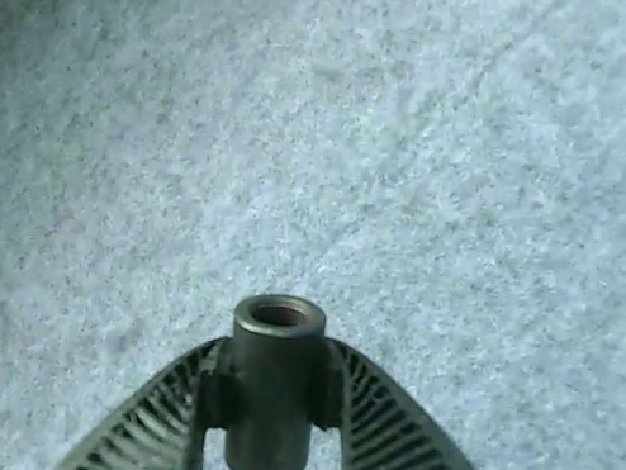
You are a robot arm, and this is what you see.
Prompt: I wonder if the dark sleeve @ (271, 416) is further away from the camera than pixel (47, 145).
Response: nope

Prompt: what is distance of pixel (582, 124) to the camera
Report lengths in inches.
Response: 7.0

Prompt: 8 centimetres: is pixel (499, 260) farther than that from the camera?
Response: yep

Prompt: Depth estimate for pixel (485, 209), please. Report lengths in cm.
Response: 18.2

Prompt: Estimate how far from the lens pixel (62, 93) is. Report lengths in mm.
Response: 272

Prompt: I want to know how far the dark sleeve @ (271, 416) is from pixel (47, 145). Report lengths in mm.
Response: 207

